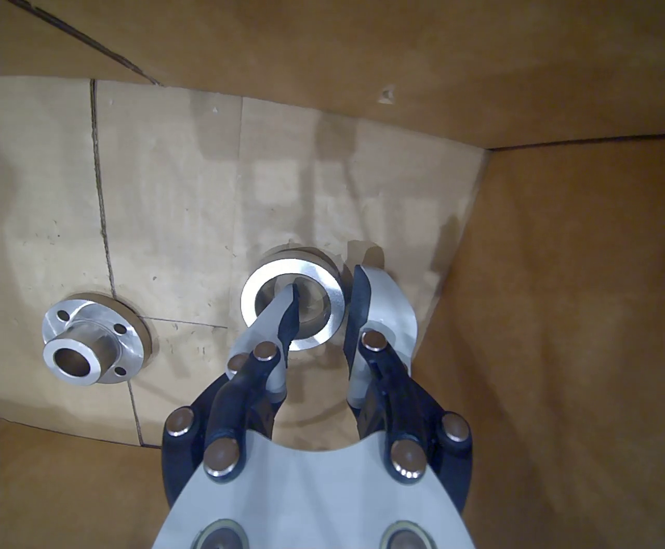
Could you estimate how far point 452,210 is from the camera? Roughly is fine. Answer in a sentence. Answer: The estimated depth of point 452,210 from the camera is 12 centimetres.
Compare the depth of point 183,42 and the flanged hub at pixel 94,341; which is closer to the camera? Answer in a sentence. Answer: When point 183,42 and the flanged hub at pixel 94,341 are compared by distance to the camera, the closer is point 183,42.
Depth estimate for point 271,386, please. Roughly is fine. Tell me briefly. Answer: The range from the camera to point 271,386 is 8 centimetres.
